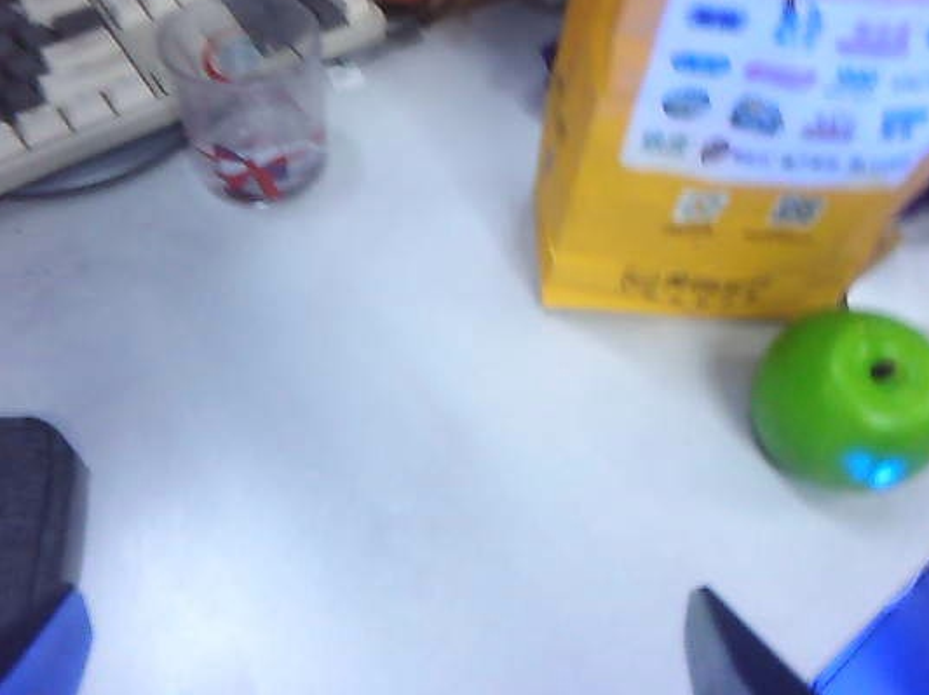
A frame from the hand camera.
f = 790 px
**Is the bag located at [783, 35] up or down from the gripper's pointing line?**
up

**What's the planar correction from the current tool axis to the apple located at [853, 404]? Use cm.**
right 16.5 cm / down 11.8 cm

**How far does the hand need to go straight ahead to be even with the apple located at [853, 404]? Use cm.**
19.1 cm

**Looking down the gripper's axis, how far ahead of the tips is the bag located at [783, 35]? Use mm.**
205 mm

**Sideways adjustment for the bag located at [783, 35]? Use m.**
right 0.114 m

